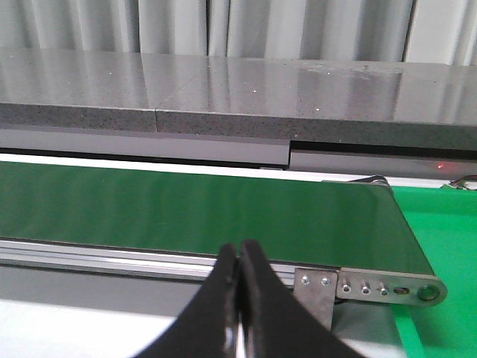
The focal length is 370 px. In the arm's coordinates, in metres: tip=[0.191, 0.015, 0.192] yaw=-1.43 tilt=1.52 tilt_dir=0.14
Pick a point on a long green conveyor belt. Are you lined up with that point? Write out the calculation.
Long green conveyor belt: at (194, 212)
Spot straight below the gripper: below the picture
Error right in the picture ≈ -0.043 m
Error up in the picture ≈ 0.222 m
Picture right, in the arm's axes = (cos(yaw), sin(yaw)) = (cos(-1.43), sin(-1.43)) = (0.140, -0.990)
Picture up, in the arm's axes = (-sin(yaw), cos(yaw)) = (0.990, 0.140)
Move = error right × picture right + error up × picture up = -0.043 × (0.140, -0.990) + 0.222 × (0.990, 0.140) = (0.214, 0.074) m
New position = tip + move = (0.191, 0.015) + (0.214, 0.074) = (0.405, 0.089) m
Distance to move = √(0.214² + 0.074²) = 0.226 m
Lined up (within 0.02 m)? 0.226 ≥ 0.02, so no
